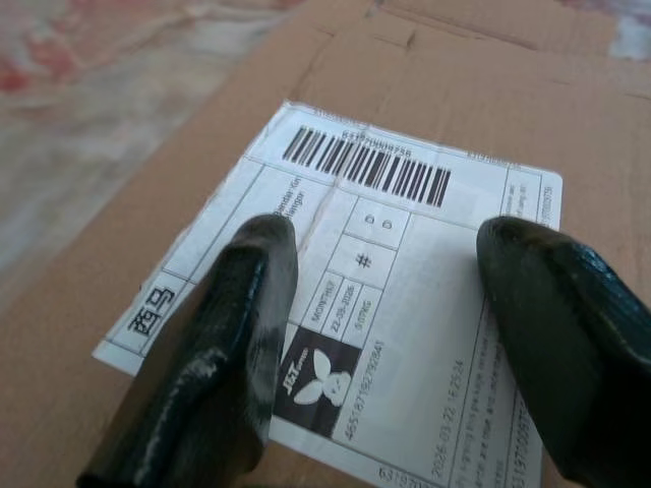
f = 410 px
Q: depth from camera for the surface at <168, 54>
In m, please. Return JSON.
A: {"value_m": 0.165}
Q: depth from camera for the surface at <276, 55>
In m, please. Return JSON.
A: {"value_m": 0.167}
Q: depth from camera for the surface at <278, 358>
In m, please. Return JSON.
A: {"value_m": 0.082}
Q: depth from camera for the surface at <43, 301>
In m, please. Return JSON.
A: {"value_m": 0.103}
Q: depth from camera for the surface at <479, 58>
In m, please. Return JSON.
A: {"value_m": 0.174}
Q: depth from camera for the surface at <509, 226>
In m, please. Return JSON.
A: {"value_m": 0.087}
